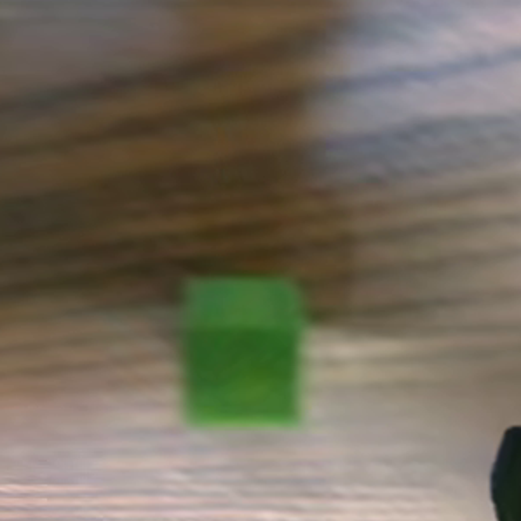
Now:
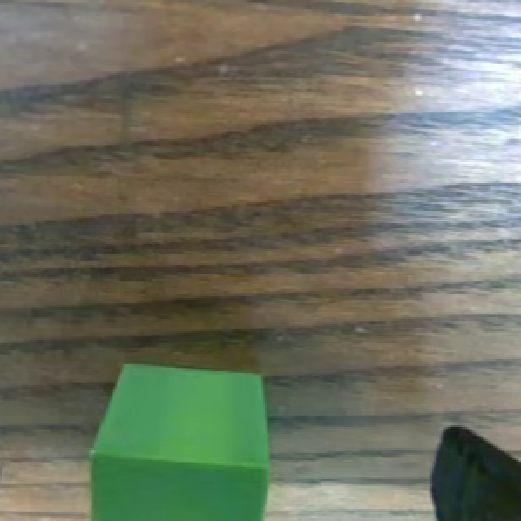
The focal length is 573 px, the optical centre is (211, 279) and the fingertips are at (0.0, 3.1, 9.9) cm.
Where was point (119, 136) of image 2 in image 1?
[176, 106]
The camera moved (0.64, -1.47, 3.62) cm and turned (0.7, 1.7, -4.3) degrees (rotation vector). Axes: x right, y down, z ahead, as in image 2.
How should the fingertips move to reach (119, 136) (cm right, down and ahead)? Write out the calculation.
In image 1: (176, 106)
Lens distortion: small
With the camera's turn undone = (176, 106) rotated by (-0.7, -1.7, 4.3) degrees = (172, 111)
Disparity in x = 172 - 119 = 53 px
Pixels from centre = 172 - 211 = -39 px
Depth = (focal length * move right - pixels from centre * move ahead) / disparity = (573 * 0.64 - (-39) * 3.62) / 53 = (366.72 - (-141.18)) / 53 = 507.9 / 53 = 9.6 cm
Right of the camera = (x - centre x) * depth / focal length = (119 - 211) * 9.6 / 573 = -1.5 cm
Down from the camera = (y - centre y) * depth / focal length = (136 - 279) * 9.6 / 573 = -2.4 cm
Offset = (right, down, depth) - fingertips = (-1.5, -2.4, 9.6) - (0.0, 3.1, 9.9) = (-1.5, -5.5, -0.3) cm
Would the fingertips close on that exact spot? no
